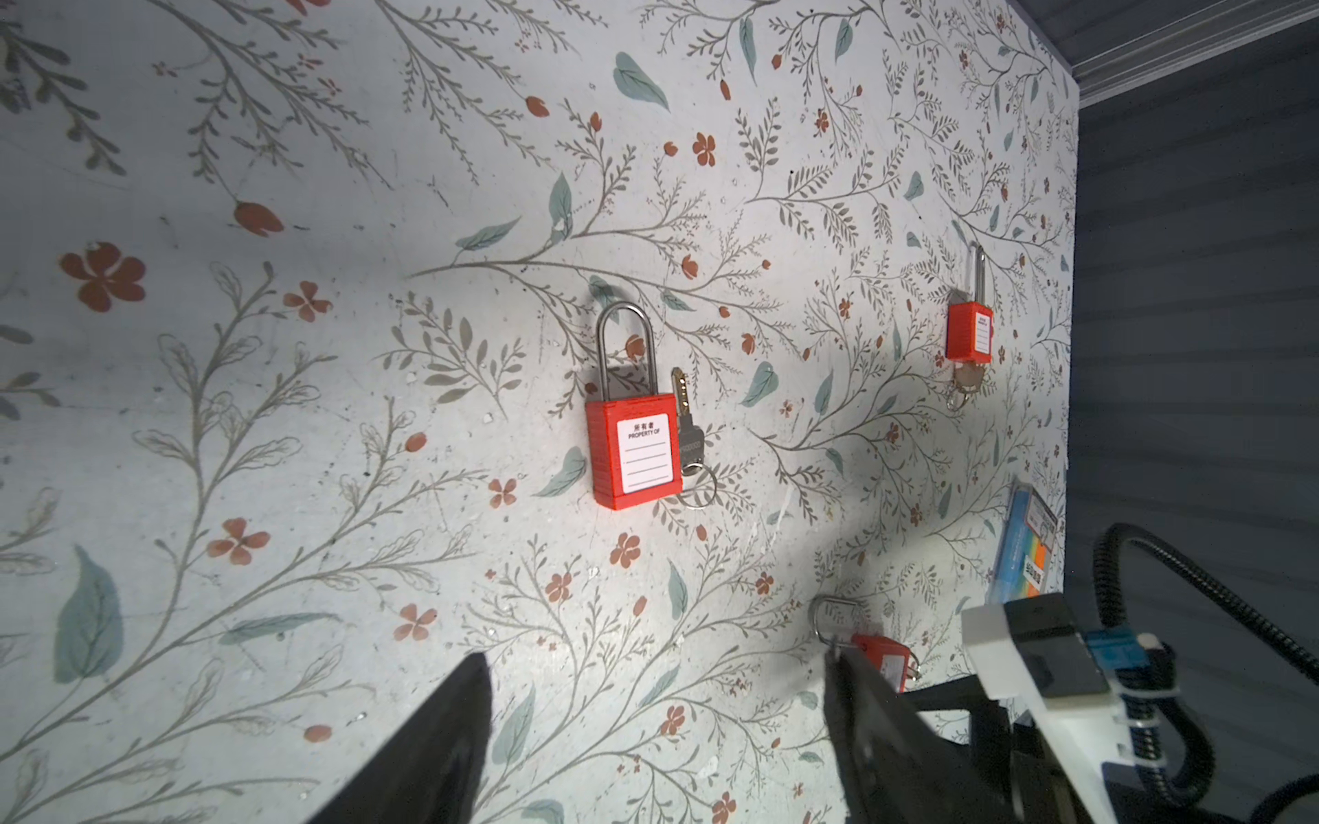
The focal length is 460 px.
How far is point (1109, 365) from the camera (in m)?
0.602
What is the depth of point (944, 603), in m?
0.419
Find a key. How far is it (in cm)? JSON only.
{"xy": [698, 436], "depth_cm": 25.0}
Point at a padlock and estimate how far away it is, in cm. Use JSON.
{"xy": [629, 427], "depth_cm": 20.4}
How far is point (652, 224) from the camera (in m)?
0.231
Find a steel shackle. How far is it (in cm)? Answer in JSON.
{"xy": [620, 304], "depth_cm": 21.0}
